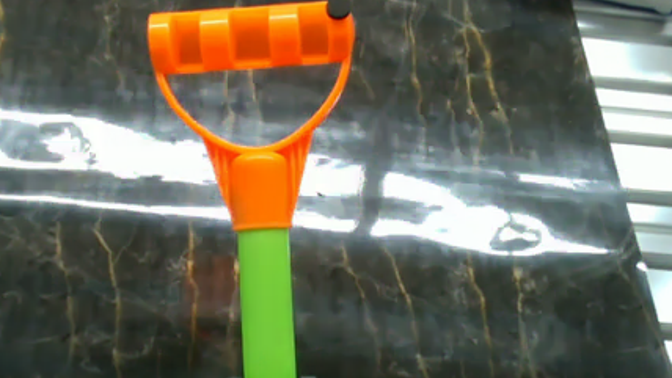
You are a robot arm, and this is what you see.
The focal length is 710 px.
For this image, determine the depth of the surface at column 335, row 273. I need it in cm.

36.4

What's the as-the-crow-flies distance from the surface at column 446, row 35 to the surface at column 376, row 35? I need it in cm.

4.5

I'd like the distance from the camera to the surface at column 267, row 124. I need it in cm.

40.3

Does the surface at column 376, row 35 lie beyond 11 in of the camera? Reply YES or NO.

YES.

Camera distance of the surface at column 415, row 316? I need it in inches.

14.2

